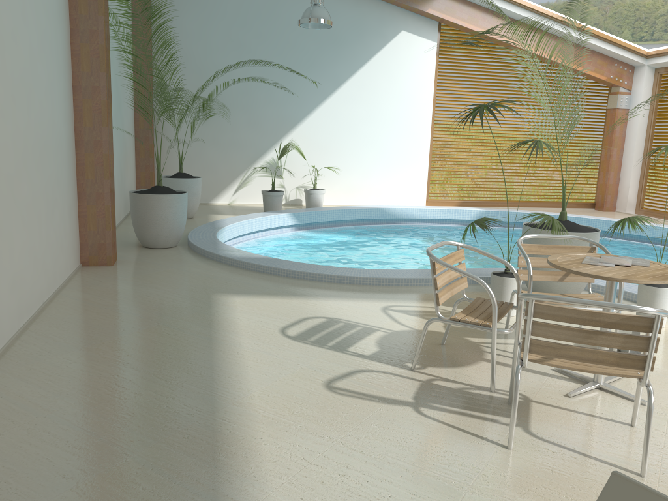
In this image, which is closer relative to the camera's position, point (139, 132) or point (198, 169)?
point (139, 132)

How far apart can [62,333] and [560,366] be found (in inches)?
122

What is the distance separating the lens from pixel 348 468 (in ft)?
7.92

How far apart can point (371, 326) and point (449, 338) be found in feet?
1.88

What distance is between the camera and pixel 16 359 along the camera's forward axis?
3403 mm

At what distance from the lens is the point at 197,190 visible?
907 centimetres

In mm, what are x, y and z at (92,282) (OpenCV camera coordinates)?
(-2149, 287, 5144)

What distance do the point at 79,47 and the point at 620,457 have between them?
5.36 m

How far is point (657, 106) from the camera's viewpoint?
39.0 feet

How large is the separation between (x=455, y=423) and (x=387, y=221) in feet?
27.8

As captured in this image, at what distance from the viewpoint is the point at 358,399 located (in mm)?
3056

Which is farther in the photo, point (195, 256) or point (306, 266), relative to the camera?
point (195, 256)

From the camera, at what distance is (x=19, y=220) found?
385 centimetres

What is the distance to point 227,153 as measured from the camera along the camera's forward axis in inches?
432

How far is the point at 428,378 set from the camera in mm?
3371

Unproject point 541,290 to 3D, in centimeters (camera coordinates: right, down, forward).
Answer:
(185, 36, 514)

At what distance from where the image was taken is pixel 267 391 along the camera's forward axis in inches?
122

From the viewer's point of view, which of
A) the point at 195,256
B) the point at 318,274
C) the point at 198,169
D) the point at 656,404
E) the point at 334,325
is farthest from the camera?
the point at 198,169

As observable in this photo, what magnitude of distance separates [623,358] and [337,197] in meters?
9.32

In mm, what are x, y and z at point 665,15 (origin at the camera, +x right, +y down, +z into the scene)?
(9105, -6467, 15910)

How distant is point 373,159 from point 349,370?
28.2ft

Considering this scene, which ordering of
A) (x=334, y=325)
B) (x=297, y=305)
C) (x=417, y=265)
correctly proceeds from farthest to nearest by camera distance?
(x=417, y=265) → (x=297, y=305) → (x=334, y=325)

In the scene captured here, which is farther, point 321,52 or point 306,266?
point 321,52
